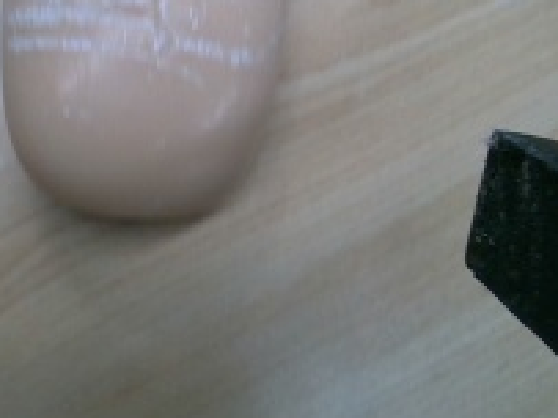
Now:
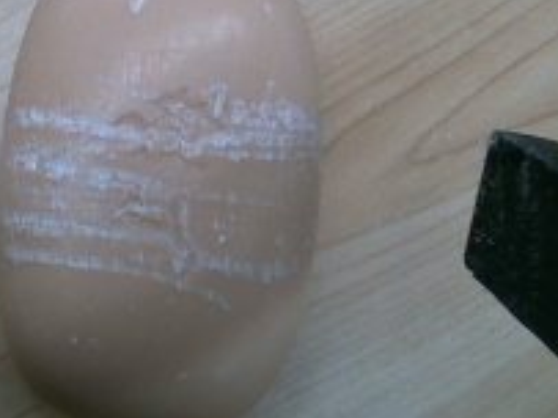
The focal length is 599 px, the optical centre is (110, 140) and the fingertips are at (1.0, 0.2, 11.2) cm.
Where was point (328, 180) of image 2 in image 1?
[298, 15]
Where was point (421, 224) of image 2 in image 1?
[385, 58]
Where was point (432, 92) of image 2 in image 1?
out of view
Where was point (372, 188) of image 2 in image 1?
[339, 25]
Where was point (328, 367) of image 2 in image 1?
[303, 180]
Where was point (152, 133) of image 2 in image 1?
out of view
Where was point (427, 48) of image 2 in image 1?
out of view
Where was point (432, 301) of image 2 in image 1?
[395, 124]
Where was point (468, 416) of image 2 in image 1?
[427, 226]
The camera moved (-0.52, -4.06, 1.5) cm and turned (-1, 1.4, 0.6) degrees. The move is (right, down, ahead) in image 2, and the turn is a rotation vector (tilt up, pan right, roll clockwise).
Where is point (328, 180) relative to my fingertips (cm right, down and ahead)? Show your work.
Match in image 1: (298, 15)
Lens distortion: small
With the camera's turn undone = (298, 15) rotated by (1, -1.4, -0.6) degrees = (281, 3)
Disparity in y = 3 - 180 = -177 px
Pixels from centre = 3 - 140 = -137 px
Depth = (focal length * move down - pixels from centre * move ahead) / disparity = (599 * (-4.06) - (-137) * 1.5) / (-177) = (-2431.94 - (-205.5)) / (-177) = -2226.44 / (-177) = 12.6 cm
Right of the camera = (x - centre x) * depth / focal length = (328 - 110) * 12.6 / 599 = 4.6 cm
Down from the camera = (y - centre y) * depth / focal length = (180 - 140) * 12.6 / 599 = 0.8 cm
From the fingertips = (right, down, depth) - fingertips = (4.6, 0.8, 12.6) - (1.0, 0.2, 11.2) = (3.6, 0.6, 1.4) cm
Would closing now pinch that exact spot? maybe
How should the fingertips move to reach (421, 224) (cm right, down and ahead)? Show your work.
Match in image 1: (385, 58)
Lens distortion: small
With the camera's turn undone = (385, 58) rotated by (1, -1.4, -0.6) degrees = (367, 45)
Disparity in y = 45 - 224 = -179 px
Pixels from centre = 45 - 140 = -95 px
Depth = (focal length * move down - pixels from centre * move ahead) / disparity = (599 * (-4.06) - (-95) * 1.5) / (-179) = (-2431.94 - (-142.5)) / (-179) = -2289.44 / (-179) = 12.8 cm
Right of the camera = (x - centre x) * depth / focal length = (421 - 110) * 12.8 / 599 = 6.6 cm
Down from the camera = (y - centre y) * depth / focal length = (224 - 140) * 12.8 / 599 = 1.8 cm
From the fingertips = (right, down, depth) - fingertips = (6.6, 1.8, 12.8) - (1.0, 0.2, 11.2) = (5.6, 1.6, 1.6) cm
Would closing now pinch that exact spot? no
